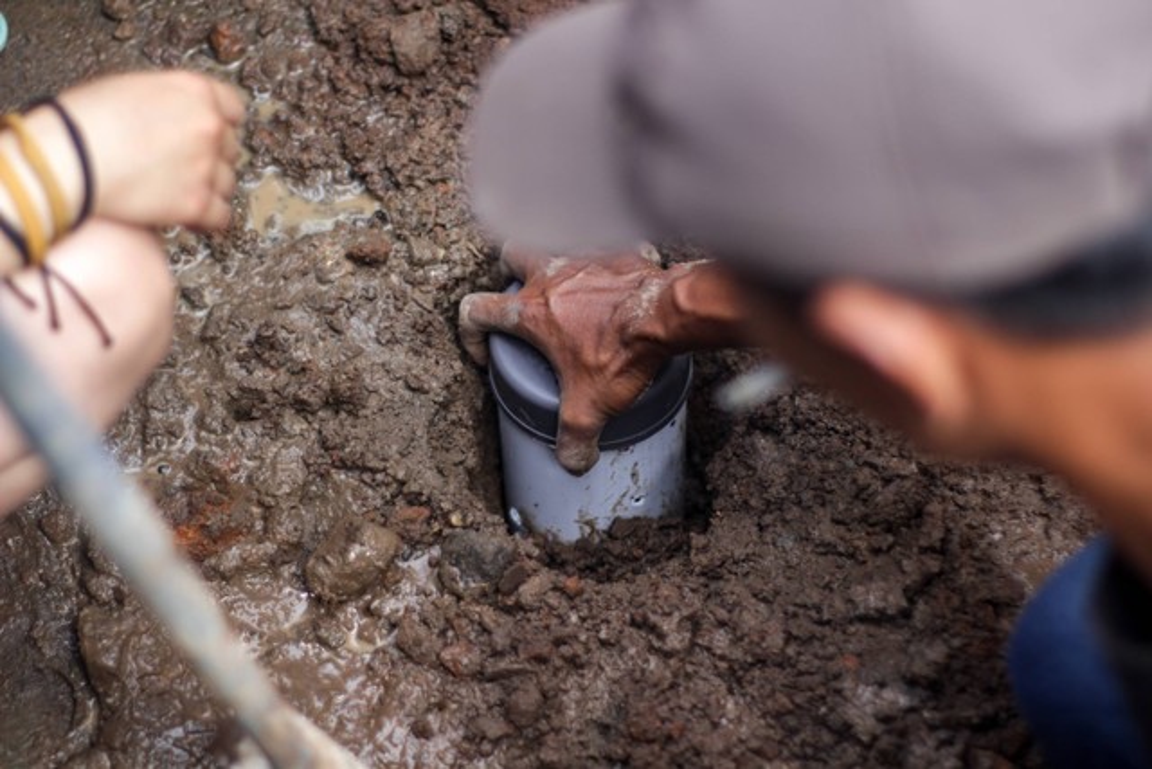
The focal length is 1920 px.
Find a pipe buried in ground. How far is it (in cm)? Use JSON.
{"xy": [621, 449], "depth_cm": 115.7}
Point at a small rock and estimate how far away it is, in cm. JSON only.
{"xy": [351, 560], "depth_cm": 113.0}
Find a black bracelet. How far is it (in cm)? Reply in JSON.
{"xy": [78, 152], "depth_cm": 83.6}
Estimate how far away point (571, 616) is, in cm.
111.6
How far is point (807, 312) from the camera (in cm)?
75.5
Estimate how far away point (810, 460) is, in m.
1.16
